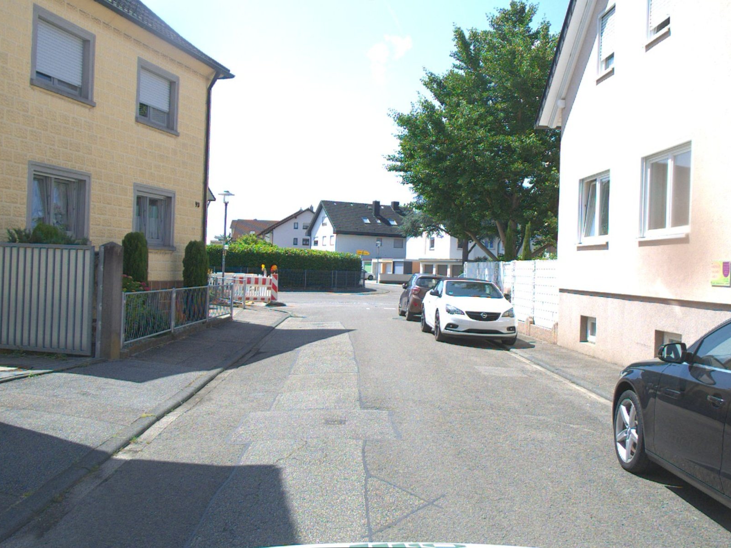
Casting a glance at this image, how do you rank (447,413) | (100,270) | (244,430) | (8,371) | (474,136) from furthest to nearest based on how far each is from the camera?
(474,136), (100,270), (8,371), (447,413), (244,430)

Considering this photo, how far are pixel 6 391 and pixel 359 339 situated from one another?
28.2ft

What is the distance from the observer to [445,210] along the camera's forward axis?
93.5ft

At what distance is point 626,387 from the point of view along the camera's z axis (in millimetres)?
6240

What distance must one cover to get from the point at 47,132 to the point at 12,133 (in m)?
0.92

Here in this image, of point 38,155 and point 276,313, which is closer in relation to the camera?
point 38,155

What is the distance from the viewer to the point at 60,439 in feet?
20.7

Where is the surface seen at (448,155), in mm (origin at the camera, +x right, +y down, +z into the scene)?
(2892, -3966, 25745)

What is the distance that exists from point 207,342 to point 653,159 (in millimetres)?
8951

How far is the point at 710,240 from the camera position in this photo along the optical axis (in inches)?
405

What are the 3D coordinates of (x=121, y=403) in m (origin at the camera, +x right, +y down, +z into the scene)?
(-2.66, 1.35, 8.05)

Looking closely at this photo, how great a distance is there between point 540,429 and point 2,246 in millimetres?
8786

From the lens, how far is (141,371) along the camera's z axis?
33.7 feet

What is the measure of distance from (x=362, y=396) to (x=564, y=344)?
9016 millimetres

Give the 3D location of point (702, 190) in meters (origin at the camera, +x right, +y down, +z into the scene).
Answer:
(4.83, -1.14, 10.54)

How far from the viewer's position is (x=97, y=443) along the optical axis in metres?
6.33

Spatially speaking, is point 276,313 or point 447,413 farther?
point 276,313

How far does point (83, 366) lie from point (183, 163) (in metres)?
10.0

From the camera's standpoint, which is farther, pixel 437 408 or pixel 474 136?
pixel 474 136

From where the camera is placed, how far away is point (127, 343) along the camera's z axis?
12835 mm

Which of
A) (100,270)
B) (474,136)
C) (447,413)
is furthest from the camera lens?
(474,136)

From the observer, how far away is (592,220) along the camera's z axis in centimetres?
1566

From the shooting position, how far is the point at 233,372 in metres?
11.3
